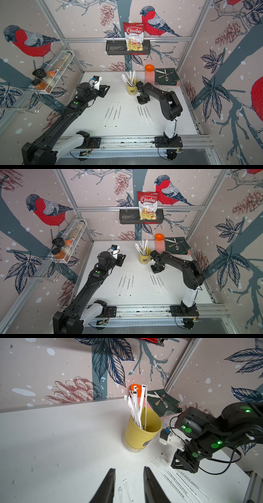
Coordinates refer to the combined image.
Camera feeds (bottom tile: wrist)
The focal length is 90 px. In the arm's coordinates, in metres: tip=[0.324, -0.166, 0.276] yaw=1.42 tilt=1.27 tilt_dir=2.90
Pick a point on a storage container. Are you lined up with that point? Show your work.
Storage container: pixel (139, 436)
Spot straight below the gripper: (106, 501)
Error right in the picture ≈ 0.075 m
Error up in the picture ≈ 0.146 m
Picture right, in the arm's axes = (cos(yaw), sin(yaw)) = (cos(1.42), sin(1.42)) = (0.150, 0.989)
Picture up, in the arm's axes = (-sin(yaw), cos(yaw)) = (-0.989, 0.150)
Move = error right · picture right + error up · picture up = 0.075 · (0.150, 0.989) + 0.146 · (-0.989, 0.150) = (-0.133, 0.096) m
Target = tip + move = (0.324, -0.166) + (-0.133, 0.096) = (0.191, -0.070) m
Distance to move = √((-0.133)² + 0.096²) = 0.164 m
Lined up (within 0.02 m)? 0.164 ≥ 0.02, so no
